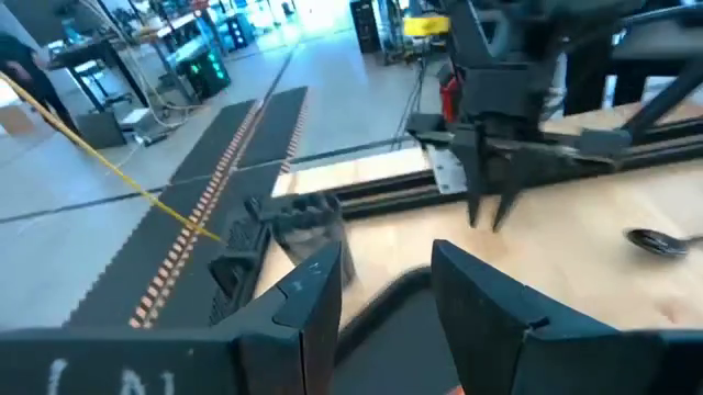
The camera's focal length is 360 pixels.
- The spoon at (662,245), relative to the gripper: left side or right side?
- Right.
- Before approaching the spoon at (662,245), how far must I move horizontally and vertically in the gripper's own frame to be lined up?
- Right by 331 millimeters, down by 123 millimeters.
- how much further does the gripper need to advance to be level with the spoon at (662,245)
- About 253 millimeters.
